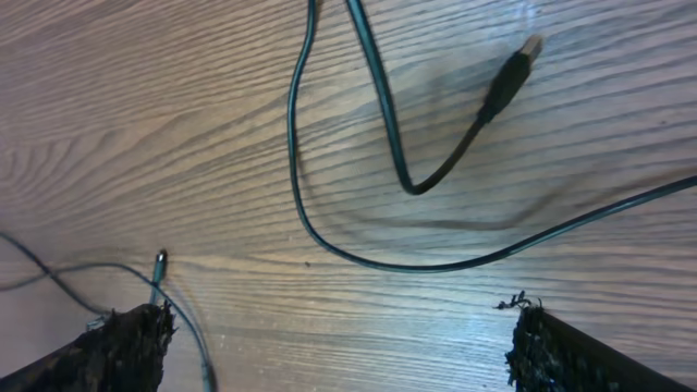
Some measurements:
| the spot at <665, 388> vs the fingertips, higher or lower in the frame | Lower. |
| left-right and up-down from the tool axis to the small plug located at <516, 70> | 9 cm right, then 5 cm up. |
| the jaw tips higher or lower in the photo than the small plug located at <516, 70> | Lower. |
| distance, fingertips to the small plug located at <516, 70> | 16 cm. |
